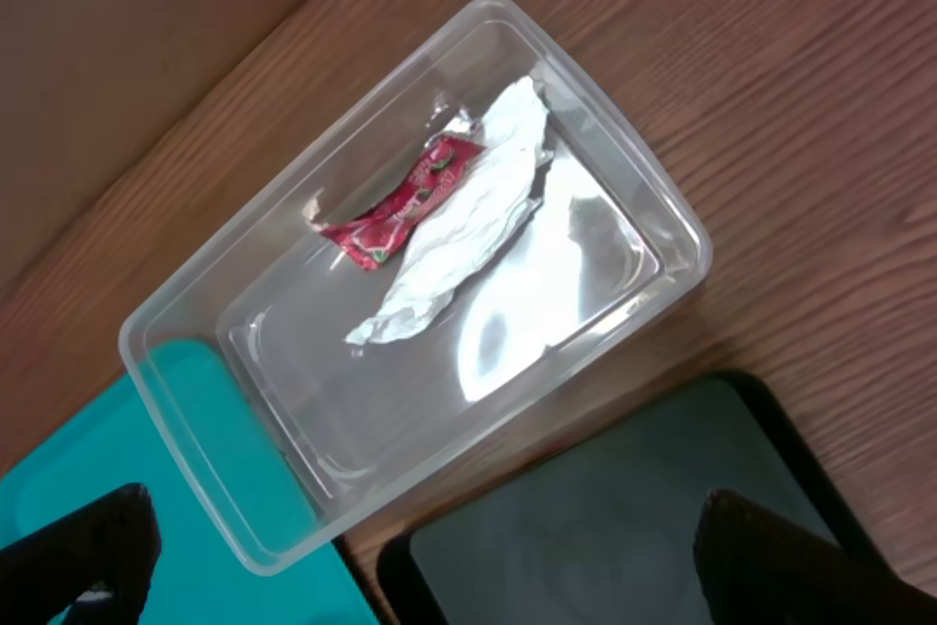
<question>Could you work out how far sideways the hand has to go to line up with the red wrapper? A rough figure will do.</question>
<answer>2cm to the left</answer>
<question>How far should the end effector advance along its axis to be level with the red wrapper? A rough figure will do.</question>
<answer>30cm</answer>
